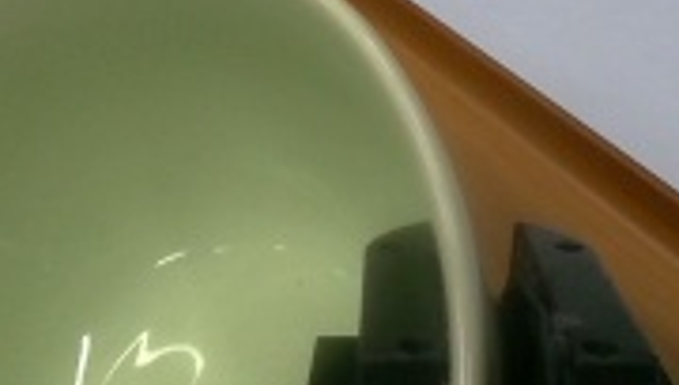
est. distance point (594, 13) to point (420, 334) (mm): 192
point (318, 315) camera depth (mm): 141
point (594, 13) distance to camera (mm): 243
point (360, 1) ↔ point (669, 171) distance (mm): 111
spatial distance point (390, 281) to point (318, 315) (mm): 58
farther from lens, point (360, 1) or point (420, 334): point (360, 1)
